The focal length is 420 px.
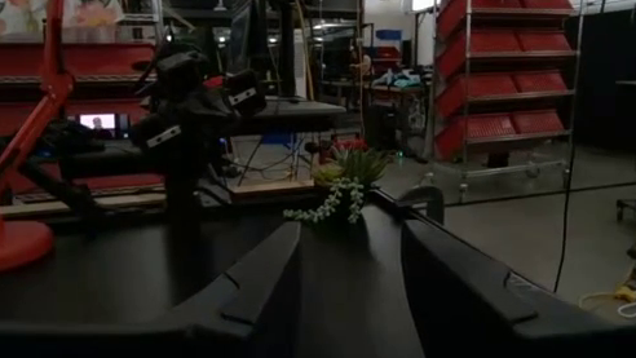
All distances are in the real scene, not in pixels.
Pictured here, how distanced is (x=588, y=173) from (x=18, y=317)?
13.680 feet

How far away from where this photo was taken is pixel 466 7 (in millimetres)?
3083

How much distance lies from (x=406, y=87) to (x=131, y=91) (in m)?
3.04

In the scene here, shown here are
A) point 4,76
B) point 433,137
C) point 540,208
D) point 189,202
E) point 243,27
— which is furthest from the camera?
point 433,137

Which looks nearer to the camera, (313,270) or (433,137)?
(313,270)

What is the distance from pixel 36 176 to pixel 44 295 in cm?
23.8

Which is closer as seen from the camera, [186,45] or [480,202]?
[186,45]

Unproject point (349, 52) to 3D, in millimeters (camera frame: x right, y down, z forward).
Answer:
(408, -1644, 5430)

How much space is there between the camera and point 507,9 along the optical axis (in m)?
3.15

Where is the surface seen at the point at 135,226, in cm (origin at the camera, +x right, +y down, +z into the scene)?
(-29.9, 7.8, 68.3)

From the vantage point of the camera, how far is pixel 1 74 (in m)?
2.17

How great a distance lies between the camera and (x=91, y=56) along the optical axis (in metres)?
2.27

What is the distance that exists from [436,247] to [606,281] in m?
2.52

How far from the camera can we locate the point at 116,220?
698 millimetres

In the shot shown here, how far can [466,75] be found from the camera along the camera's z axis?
3227mm

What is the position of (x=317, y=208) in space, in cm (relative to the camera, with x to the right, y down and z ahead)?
(-0.2, 5.3, 76.4)

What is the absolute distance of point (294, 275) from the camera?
0.09 metres

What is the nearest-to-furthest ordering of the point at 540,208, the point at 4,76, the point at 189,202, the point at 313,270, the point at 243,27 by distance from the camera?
1. the point at 313,270
2. the point at 189,202
3. the point at 243,27
4. the point at 4,76
5. the point at 540,208

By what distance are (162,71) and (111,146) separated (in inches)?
22.25

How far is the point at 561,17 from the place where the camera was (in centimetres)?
339.5

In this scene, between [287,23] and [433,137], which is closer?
[287,23]

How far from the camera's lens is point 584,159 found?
3.73 m

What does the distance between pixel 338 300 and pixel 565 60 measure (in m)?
3.84
